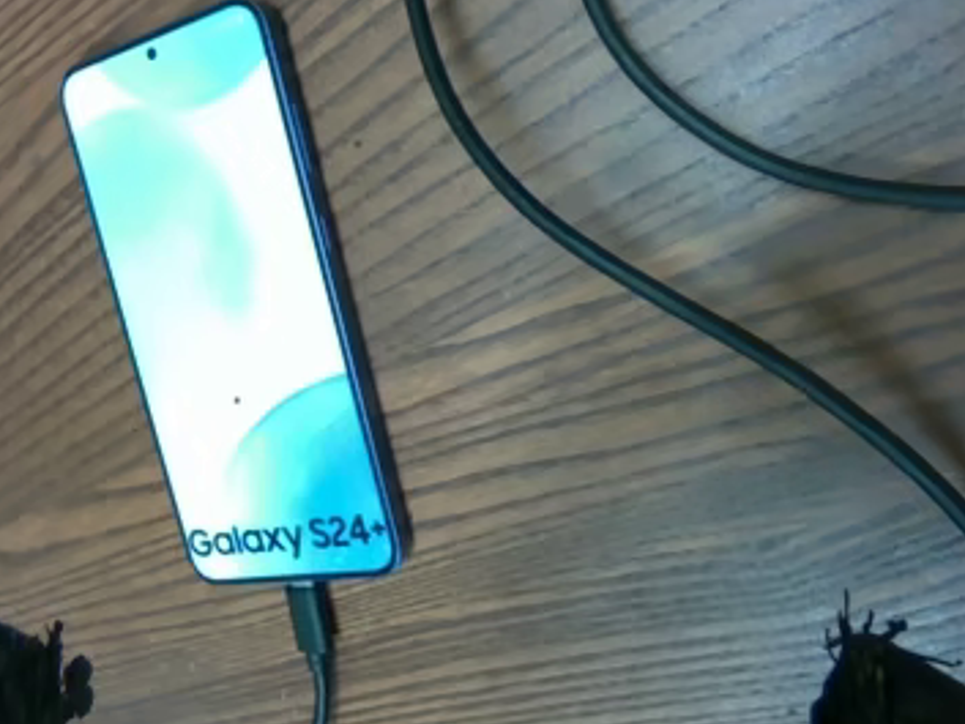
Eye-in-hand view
Query: The phone at column 179, row 105: how far in front of the fingers, along the direction the hand points?
Result: Close to 6.9 inches.
Query: What's the horizontal offset of the phone at column 179, row 105 from the tool tip in this view?
Result: Probably 2.9 inches left.
Query: Seen from my wrist camera, is the phone at column 179, row 105 above or below my line, and how far?
Result: Nudge it 1.3 inches up.
